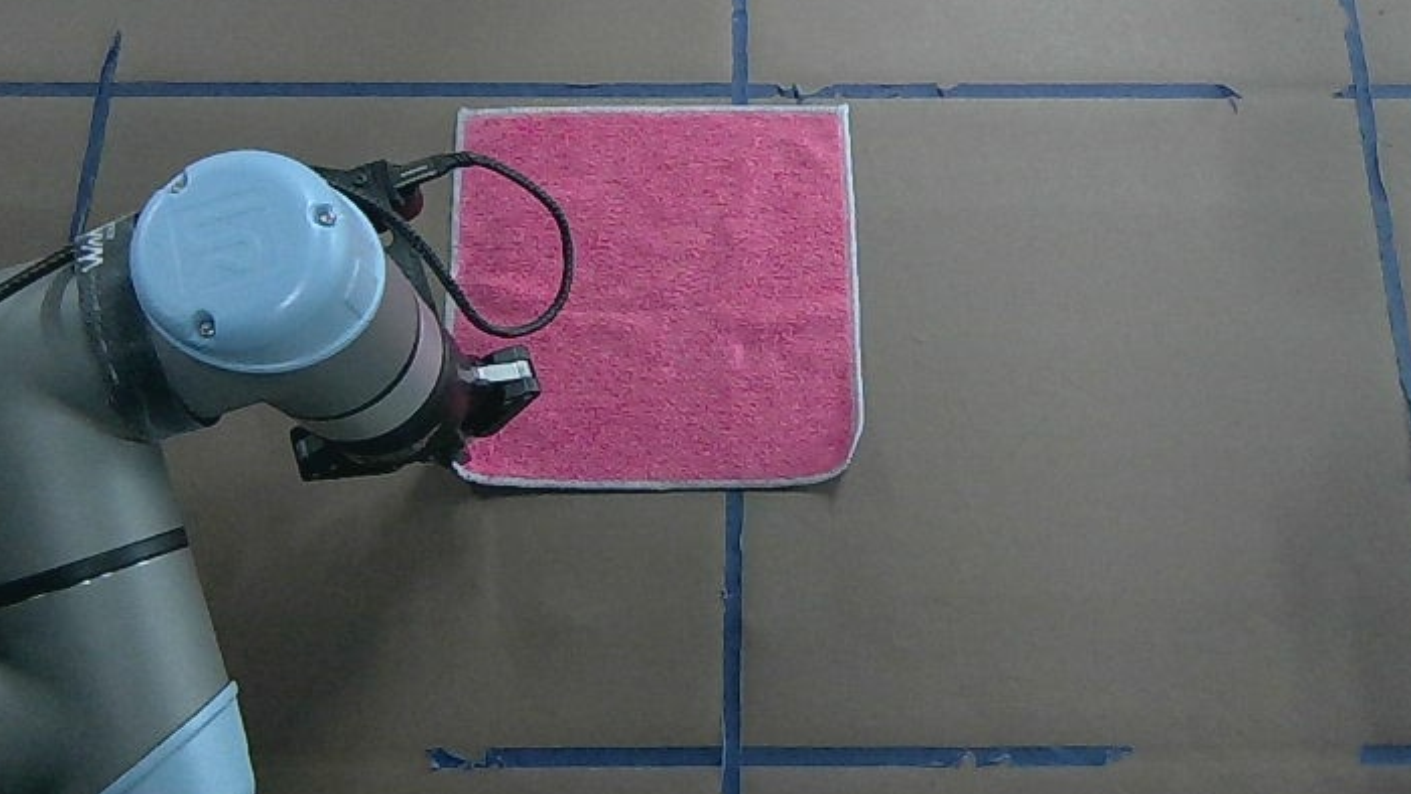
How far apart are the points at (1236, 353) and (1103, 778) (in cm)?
25.6
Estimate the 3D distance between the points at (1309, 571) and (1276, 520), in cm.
3.2
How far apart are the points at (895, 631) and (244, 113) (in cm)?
51.1
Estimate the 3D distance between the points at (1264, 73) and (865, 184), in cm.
27.0
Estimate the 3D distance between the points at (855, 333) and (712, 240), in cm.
10.3
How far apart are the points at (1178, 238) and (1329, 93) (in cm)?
14.6
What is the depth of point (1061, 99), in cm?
89.7
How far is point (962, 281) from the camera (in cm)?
85.3
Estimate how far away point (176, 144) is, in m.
0.882
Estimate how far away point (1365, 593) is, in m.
0.790
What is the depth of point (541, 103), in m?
0.892
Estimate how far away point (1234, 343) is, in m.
0.840
